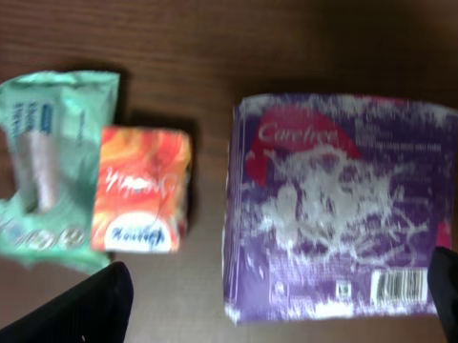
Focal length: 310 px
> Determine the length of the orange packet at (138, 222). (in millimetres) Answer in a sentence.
Along its longest axis, the orange packet at (138, 222) measures 72 millimetres.
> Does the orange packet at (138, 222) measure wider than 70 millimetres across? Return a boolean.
False
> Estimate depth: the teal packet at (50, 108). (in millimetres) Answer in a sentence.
The teal packet at (50, 108) appears at a camera distance of 171 millimetres.
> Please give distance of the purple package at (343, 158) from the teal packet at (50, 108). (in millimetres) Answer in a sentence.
The segment joining the purple package at (343, 158) and the teal packet at (50, 108) has a length of 163 millimetres.
